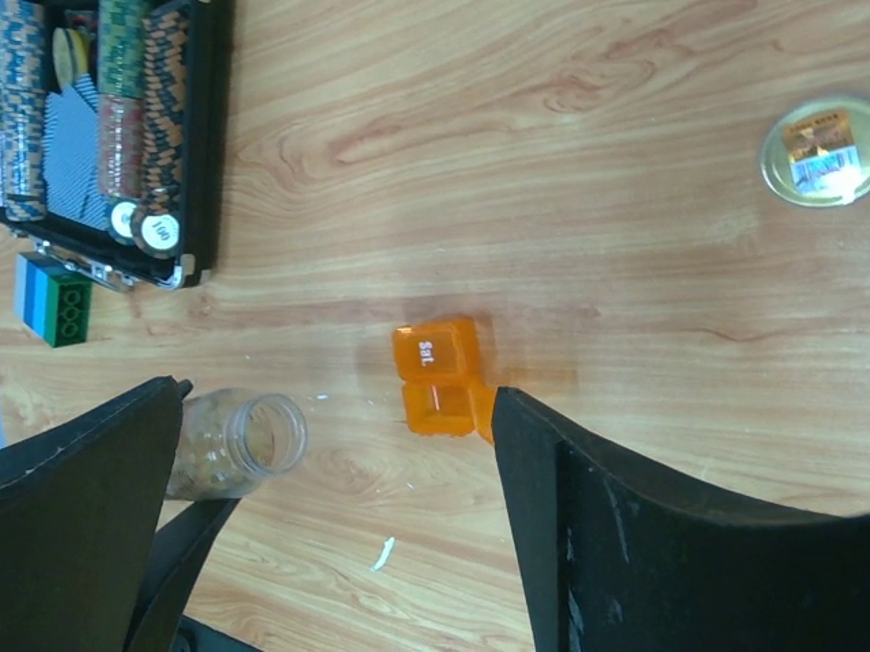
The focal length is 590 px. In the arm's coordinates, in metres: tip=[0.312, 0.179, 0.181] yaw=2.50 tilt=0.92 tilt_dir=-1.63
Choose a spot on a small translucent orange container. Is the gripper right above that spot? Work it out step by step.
Small translucent orange container: pixel (449, 400)
Where the gripper would land: (551, 316)
Gap right in the image ≈ -0.043 m
Gap up in the image ≈ -0.043 m
Image right, in the arm's axes = (cos(yaw), sin(yaw)) = (cos(2.50), sin(2.50)) = (-0.801, 0.598)
Image up, in the arm's axes = (-sin(yaw), cos(yaw)) = (-0.598, -0.801)
Move = gap right * image right + gap up * image up = -0.043 * (-0.801, 0.598) + (-0.043) * (-0.598, -0.801) = (0.060, 0.009) m
Goal = tip + move = (0.312, 0.179) + (0.060, 0.009) = (0.372, 0.188) m
Distance to move = sqrt(0.060^2 + 0.009^2) = 0.061 m
Lined up (within 0.02 m)? 0.061 >= 0.02, so no
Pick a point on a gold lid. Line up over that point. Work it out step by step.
Gold lid: pixel (829, 155)
Where the gripper would land: (551, 316)
Gap right in the image ≈ 0.100 m
Gap up in the image ≈ 0.066 m
Image right, in the arm's axes = (cos(yaw), sin(yaw)) = (cos(2.50), sin(2.50)) = (-0.801, 0.598)
Image up, in the arm's axes = (-sin(yaw), cos(yaw)) = (-0.598, -0.801)
Move = gap right * image right + gap up * image up = 0.100 * (-0.801, 0.598) + 0.066 * (-0.598, -0.801) = (-0.120, 0.007) m
Goal = tip + move = (0.312, 0.179) + (-0.120, 0.007) = (0.192, 0.186) m
Distance to move = sqrt((-0.120)^2 + 0.007^2) = 0.120 m
Lined up to begin with (within 0.02 m)? 0.120 >= 0.02, so no
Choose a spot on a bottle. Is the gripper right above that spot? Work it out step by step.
Bottle: pixel (245, 427)
Where the gripper would land: (551, 316)
Gap right in the image ≈ -0.085 m
Gap up in the image ≈ -0.038 m
Image right, in the arm's axes = (cos(yaw), sin(yaw)) = (cos(2.50), sin(2.50)) = (-0.801, 0.598)
Image up, in the arm's axes = (-sin(yaw), cos(yaw)) = (-0.598, -0.801)
Move = gap right * image right + gap up * image up = -0.085 * (-0.801, 0.598) + (-0.038) * (-0.598, -0.801) = (0.091, -0.020) m
Goal = tip + move = (0.312, 0.179) + (0.091, -0.020) = (0.403, 0.159) m
Distance to move = sqrt(0.091^2 + (-0.020)^2) = 0.093 m
Lined up (within 0.02 m)? 0.093 >= 0.02, so no
